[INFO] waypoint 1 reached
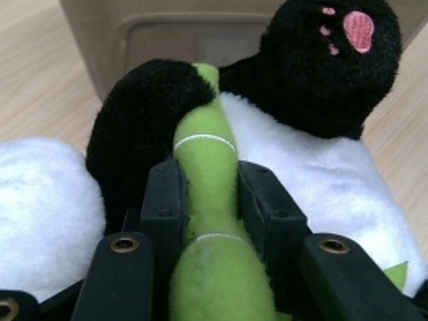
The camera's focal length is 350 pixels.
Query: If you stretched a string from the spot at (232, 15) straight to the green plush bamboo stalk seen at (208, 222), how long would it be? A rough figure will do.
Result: About 146 mm
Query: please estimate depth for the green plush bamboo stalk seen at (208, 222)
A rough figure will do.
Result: About 88 mm
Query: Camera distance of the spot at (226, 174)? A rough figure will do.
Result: About 104 mm
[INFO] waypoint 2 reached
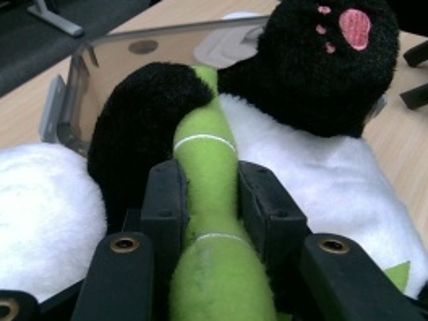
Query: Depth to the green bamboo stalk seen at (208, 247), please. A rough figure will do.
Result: About 76 mm
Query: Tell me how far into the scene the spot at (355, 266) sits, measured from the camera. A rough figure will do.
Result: About 68 mm
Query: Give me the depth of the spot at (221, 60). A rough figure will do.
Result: About 368 mm
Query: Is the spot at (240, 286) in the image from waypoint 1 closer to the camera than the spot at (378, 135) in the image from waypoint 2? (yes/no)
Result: Yes
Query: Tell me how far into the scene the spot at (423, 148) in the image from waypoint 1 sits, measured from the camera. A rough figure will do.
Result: About 262 mm
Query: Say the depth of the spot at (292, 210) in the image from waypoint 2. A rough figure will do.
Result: About 82 mm
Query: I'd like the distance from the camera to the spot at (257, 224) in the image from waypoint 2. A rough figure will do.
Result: About 84 mm
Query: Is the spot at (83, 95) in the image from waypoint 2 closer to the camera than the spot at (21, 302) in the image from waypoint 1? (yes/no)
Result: No
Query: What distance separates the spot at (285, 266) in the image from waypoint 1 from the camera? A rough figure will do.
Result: About 80 mm
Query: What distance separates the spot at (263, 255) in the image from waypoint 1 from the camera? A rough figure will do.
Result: About 80 mm
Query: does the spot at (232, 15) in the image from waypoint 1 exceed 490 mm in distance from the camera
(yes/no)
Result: No
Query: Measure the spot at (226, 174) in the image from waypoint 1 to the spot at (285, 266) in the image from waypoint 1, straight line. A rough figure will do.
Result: About 34 mm
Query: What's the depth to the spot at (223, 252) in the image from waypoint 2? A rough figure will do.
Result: About 74 mm
